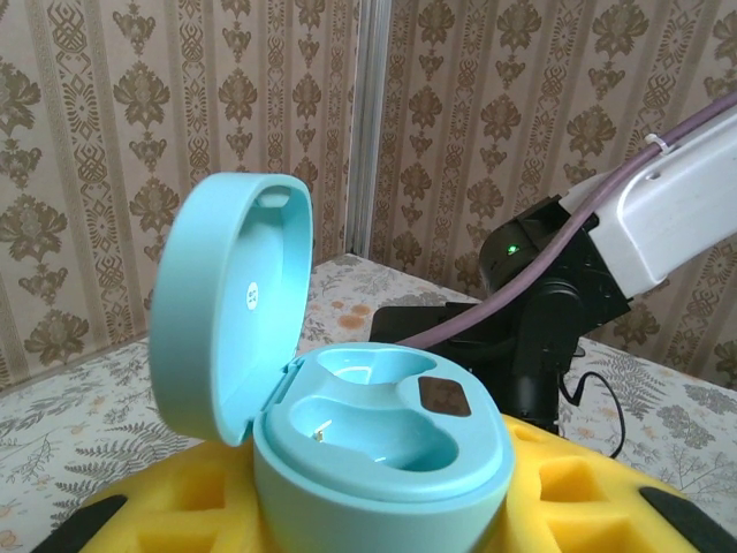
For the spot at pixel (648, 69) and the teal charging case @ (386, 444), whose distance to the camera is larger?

spot at pixel (648, 69)

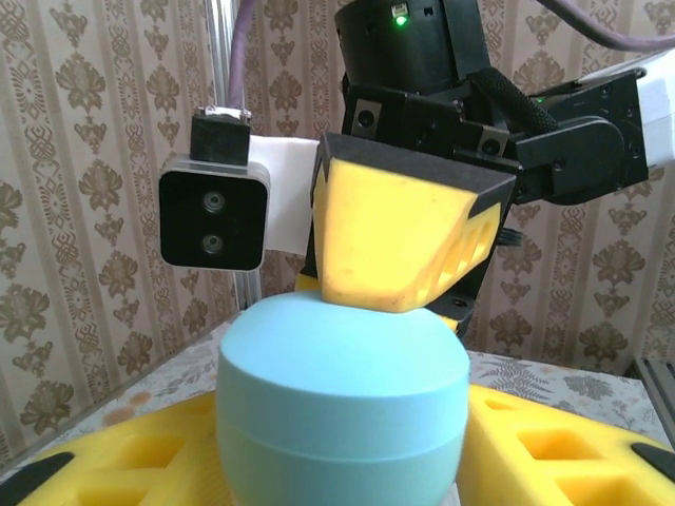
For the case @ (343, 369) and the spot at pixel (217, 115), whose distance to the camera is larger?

spot at pixel (217, 115)

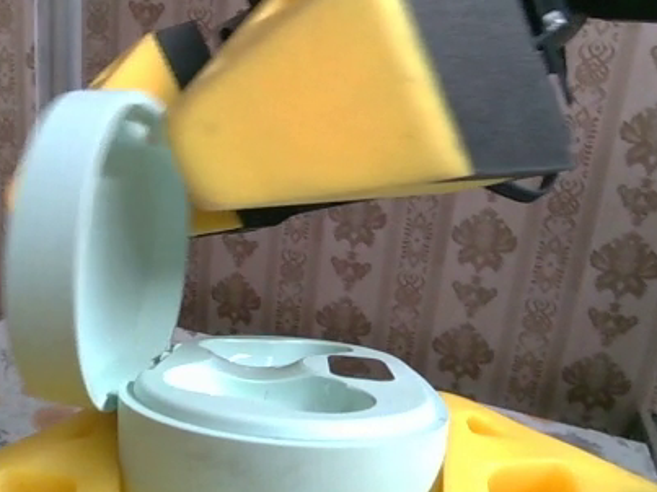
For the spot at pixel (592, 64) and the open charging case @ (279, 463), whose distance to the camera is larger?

spot at pixel (592, 64)

